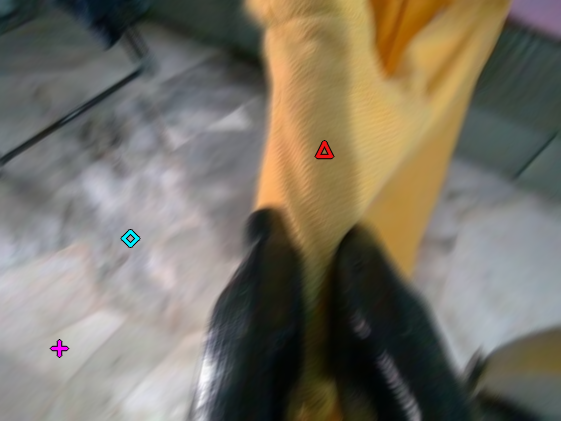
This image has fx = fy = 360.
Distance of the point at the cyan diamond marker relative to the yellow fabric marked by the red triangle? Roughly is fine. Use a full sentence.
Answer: As the crow flies, the yellow fabric marked by the red triangle to the point at the cyan diamond marker is 88cm.
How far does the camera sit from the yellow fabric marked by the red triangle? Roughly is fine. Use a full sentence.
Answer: Relative to the camera, the yellow fabric marked by the red triangle sits at a depth of 8cm.
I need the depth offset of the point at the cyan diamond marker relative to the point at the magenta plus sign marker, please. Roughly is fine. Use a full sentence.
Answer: The additional distance from the camera to the point at the cyan diamond marker, beyond the point at the magenta plus sign marker, is 13cm.
